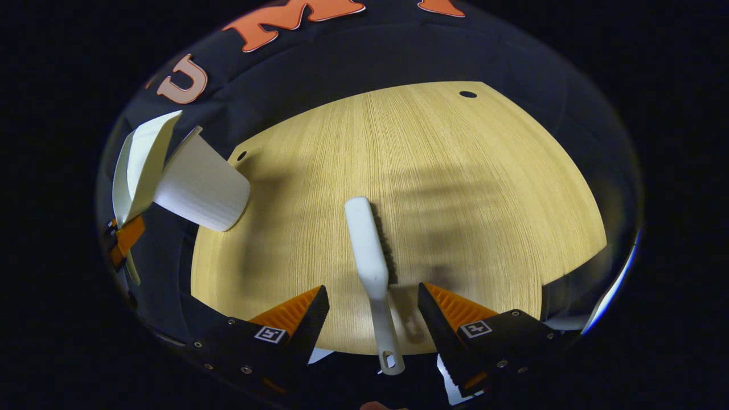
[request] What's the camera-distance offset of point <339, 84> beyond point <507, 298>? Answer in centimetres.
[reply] Roughly 25.0 centimetres.
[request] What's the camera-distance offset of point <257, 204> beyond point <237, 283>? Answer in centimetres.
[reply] Roughly 7.7 centimetres.
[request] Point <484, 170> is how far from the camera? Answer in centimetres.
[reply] Roughly 23.5 centimetres.
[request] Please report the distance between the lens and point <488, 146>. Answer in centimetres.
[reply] Roughly 25.2 centimetres.
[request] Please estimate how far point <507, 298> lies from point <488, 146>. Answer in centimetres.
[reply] Roughly 27.5 centimetres.
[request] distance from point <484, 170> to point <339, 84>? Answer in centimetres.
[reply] Roughly 45.0 centimetres.
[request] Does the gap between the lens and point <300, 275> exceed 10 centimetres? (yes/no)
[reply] Yes.
